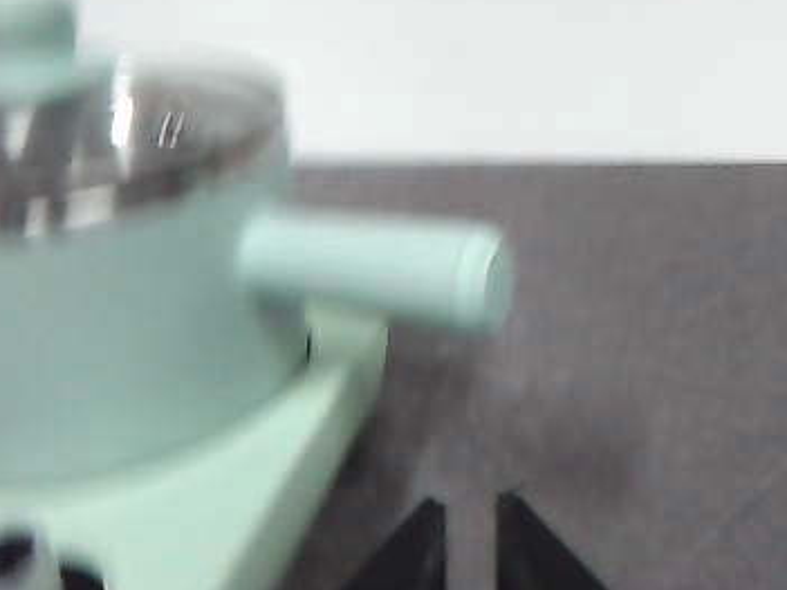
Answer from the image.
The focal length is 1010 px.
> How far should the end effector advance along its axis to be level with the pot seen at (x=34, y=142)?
about 0.22 metres
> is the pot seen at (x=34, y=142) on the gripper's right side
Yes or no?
no
